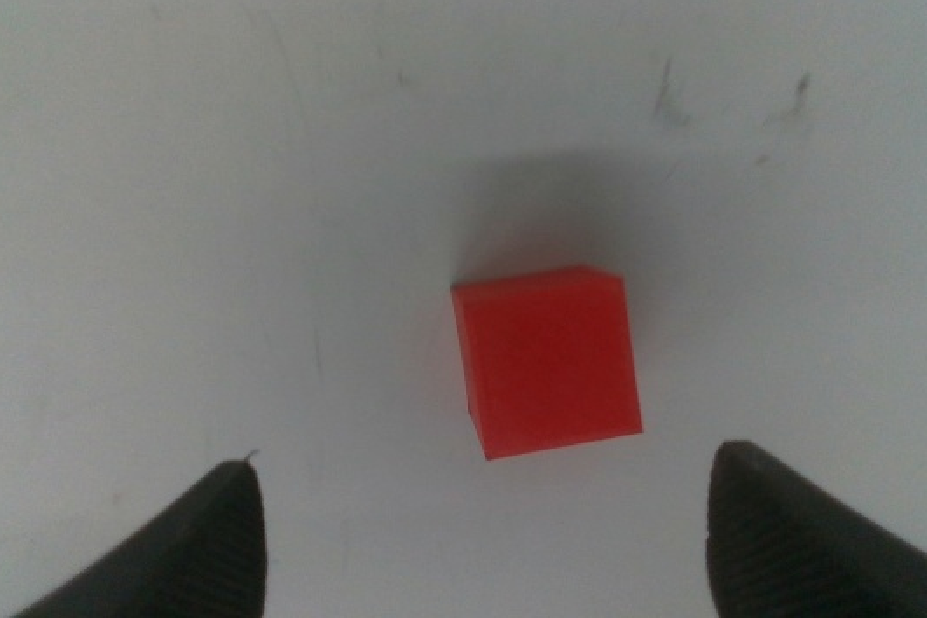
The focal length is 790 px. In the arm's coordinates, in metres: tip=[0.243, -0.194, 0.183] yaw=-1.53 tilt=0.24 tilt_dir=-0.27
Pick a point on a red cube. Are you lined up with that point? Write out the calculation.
Red cube: pixel (545, 360)
Going straight down, the gripper lands at: (449, 325)
Gap right in the image ≈ 0.026 m
Gap up in the image ≈ -0.005 m
Image right, in the arm's axes = (cos(yaw), sin(yaw)) = (cos(-1.53), sin(-1.53)) = (0.041, -0.999)
Image up, in the arm's axes = (-sin(yaw), cos(yaw)) = (0.999, 0.041)
Move = gap right · image right + gap up · image up = 0.026 · (0.041, -0.999) + (-0.005) · (0.999, 0.041) = (-0.004, -0.026) m
Goal = tip + move = (0.243, -0.194) + (-0.004, -0.026) = (0.239, -0.220) m
Distance to move = √((-0.004)² + (-0.026)²) = 0.026 m
Lined up (within 0.02 m)? 0.026 ≥ 0.02, so no
